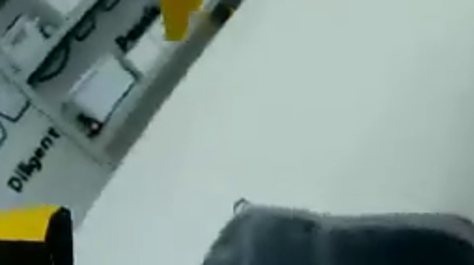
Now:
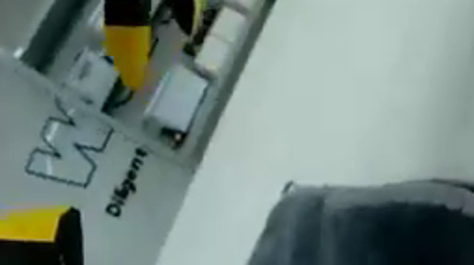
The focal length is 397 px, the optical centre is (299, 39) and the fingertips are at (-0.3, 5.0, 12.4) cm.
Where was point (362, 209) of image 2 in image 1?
[371, 231]
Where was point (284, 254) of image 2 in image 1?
[243, 264]
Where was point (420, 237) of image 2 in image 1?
[422, 259]
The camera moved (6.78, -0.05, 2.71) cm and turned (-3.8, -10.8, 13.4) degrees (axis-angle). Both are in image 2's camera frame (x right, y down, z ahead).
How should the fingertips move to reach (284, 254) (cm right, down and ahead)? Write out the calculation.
Same point in image 1: (243, 264)
Lens distortion: large, but it mostly cancels out here
Without the rotation = (243, 264) rotated by (3.8, 10.8, -13.4) degrees = (367, 229)
Parallax in x = 367 - 284 = 83 px
Pixels from centre = 367 - 299 = 68 px
Depth = (focal length * move right - pixels from centre * move ahead) / parallax = (397 * 6.78 - 68 * 2.71) / 83 = (2691.66 - 184.28) / 83 = 2507.38 / 83 = 30.2 cm
Right of the camera ≈ -1.3 cm
Down from the camera ≈ 18.3 cm
Offset = (right, down, depth) - fingertips = (-1.3, 18.3, 30.2) - (-0.3, 5.0, 12.4) = (-1.0, 13.3, 17.8) cm
Between the fingers? no
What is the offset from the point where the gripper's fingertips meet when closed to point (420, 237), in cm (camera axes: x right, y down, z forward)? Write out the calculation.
Same point in image 1: (422, 259)
Lens distortion: too large to triangulate
Depth ≈ 13.0 cm
Right of the camera ≈ 4.5 cm
Down from the camera ≈ 7.4 cm
Offset = (right, down, depth) - fingertips = (4.5, 7.4, 13.0) - (-0.3, 5.0, 12.4) = (4.8, 2.4, 0.6) cm
Between the fingers? no
